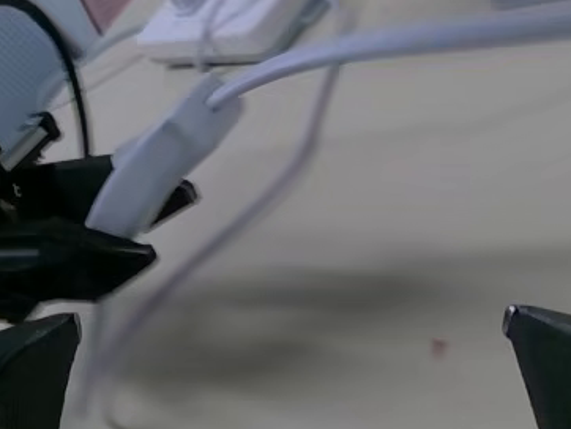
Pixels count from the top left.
Estimate, in the real 3D scene, the distance from the spot at (256,38) to the spot at (212,426). (Unit: cm) Tell me briefly. Roughly 25.3cm in a straight line.
Which is farther out, the spot at (212,426) or the spot at (544,406)? Tell me briefly. The spot at (212,426) is the more distant one.
Report the depth value at the spot at (180,270). (Unit: cm) Tell me briefly. Close to 31.1cm.
Is the spot at (256,38) less than 56cm away from where the picture was taken? Yes
